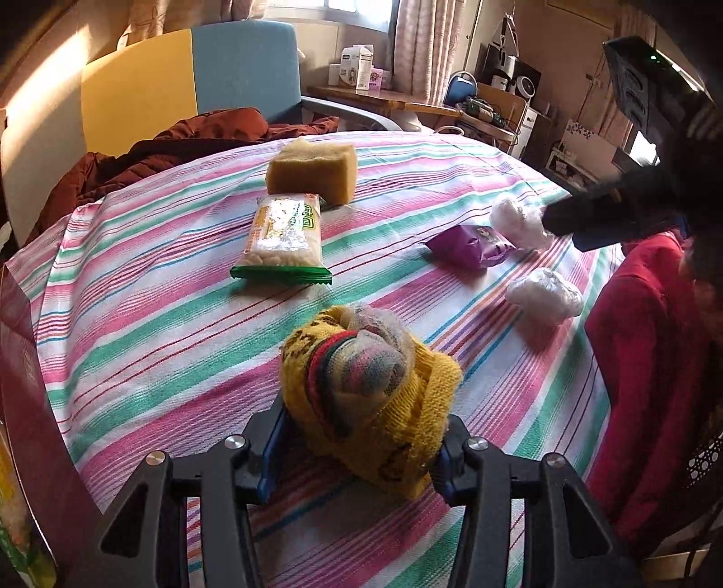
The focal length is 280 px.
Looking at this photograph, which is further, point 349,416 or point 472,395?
point 472,395

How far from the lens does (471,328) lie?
0.16 meters

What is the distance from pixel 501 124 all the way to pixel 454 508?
189.9 centimetres

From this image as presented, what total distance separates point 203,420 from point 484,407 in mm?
137

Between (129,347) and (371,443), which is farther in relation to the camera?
(129,347)

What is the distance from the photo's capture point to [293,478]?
9.7 cm

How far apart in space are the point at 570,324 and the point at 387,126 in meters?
0.65

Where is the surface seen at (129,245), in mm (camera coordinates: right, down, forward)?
(-197, -62, 177)

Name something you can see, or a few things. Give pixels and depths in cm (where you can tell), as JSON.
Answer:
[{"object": "purple snack pack", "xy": [470, 246], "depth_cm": 17.7}, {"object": "striped tablecloth", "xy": [158, 317], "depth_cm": 13.8}, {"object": "green-edged rice cracker pack", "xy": [284, 234], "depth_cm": 17.2}, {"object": "rust-brown jacket", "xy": [180, 144], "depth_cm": 34.2}, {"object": "yellow-brown sponge", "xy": [311, 169], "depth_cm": 21.2}, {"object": "dark red box", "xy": [27, 385]}]

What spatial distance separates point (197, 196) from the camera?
0.23 m

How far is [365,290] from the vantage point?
0.569 ft

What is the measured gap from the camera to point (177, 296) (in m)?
0.15

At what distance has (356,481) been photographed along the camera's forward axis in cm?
9.9

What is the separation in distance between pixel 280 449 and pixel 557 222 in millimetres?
139

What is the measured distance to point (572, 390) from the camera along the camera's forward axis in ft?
0.45

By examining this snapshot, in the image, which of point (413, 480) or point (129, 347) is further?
point (129, 347)

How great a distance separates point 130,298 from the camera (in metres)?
0.14

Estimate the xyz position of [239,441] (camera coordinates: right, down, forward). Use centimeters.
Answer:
(-3.6, 3.8, 7.4)
